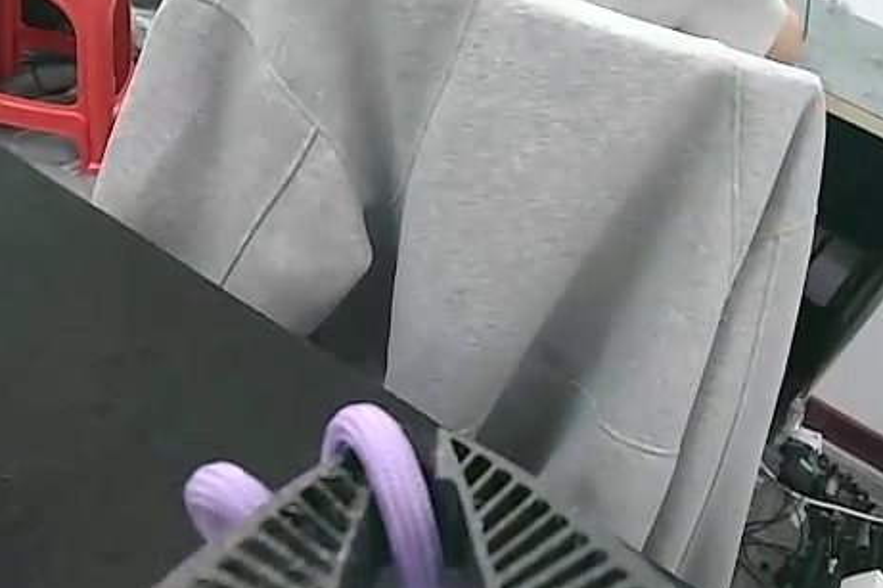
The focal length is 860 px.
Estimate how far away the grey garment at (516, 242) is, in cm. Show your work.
Actual size ≈ 57.5 cm
Edge pixels: (130, 98), (786, 344)
Size in the image = √((786 − 130)² + (344 − 98)²) = 701 px
Distance from the camera = focal length × actual size / size in the image = 860 × 57.5 / 701 = 70.5 cm
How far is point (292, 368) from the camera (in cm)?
56.6
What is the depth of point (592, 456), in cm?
79.2
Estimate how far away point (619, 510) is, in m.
0.793
